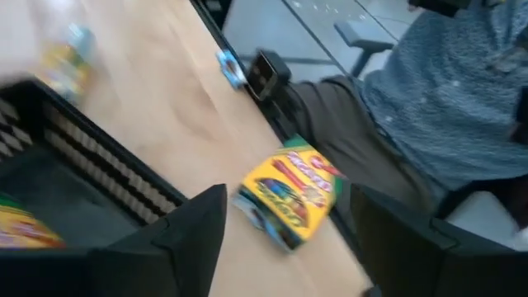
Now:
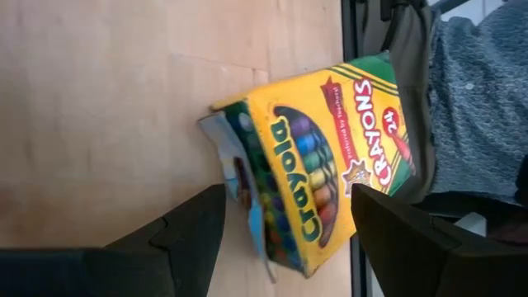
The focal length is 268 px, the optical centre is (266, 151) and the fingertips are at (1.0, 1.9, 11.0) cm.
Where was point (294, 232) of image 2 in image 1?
[288, 225]
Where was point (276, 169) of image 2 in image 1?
[267, 203]
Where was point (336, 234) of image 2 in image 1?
[311, 220]
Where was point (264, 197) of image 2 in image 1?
[269, 218]
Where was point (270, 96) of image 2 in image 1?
[251, 178]
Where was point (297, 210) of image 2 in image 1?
[284, 216]
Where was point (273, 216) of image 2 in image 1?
[278, 225]
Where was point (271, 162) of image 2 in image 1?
[264, 201]
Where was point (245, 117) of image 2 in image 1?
[245, 190]
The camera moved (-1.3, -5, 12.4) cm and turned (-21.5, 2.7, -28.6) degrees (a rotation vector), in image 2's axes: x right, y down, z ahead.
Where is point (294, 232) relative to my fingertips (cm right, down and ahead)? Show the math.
Same point in image 1: (288, 225)
Lens distortion: small
Without the rotation = (288, 225) rotated by (21.5, -2.7, 28.6) degrees = (263, 125)
Parallax in y = 125 - 232 = -107 px
Pixels from centre = 125 - 151 = -26 px
Depth = (focal length * move down - pixels from centre * move ahead) / parallax = (268 * (-5) - (-26) * 12.4) / (-107) = (-1340 - (-322.4)) / (-107) = -1017.6 / (-107) = 9.5 cm
Right of the camera = (x - centre x) * depth / focal length = (294 - 266) * 9.5 / 268 = 1.0 cm
Down from the camera = (y - centre y) * depth / focal length = (232 - 151) * 9.5 / 268 = 2.9 cm
From the fingertips = (right, down, depth) - fingertips = (1.0, 2.9, 9.5) - (1.0, 1.9, 11.0) = (0.0, 1.0, -1.5) cm
Is that point where the fingertips would close? yes
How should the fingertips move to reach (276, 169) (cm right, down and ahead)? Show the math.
Same point in image 1: (267, 203)
Lens distortion: small
Without the rotation = (267, 203) rotated by (21.5, -2.7, 28.6) degrees = (255, 96)
Parallax in y = 96 - 169 = -73 px
Pixels from centre = 96 - 151 = -55 px
Depth = (focal length * move down - pixels from centre * move ahead) / parallax = (268 * (-5) - (-55) * 12.4) / (-73) = (-1340 - (-682)) / (-73) = -658 / (-73) = 9.0 cm
Right of the camera = (x - centre x) * depth / focal length = (276 - 266) * 9.0 / 268 = 0.3 cm
Down from the camera = (y - centre y) * depth / focal length = (169 - 151) * 9.0 / 268 = 0.6 cm
From the fingertips = (right, down, depth) - fingertips = (0.3, 0.6, 9.0) - (1.0, 1.9, 11.0) = (-0.7, -1.3, -2.0) cm
Is that point where the fingertips would close? no
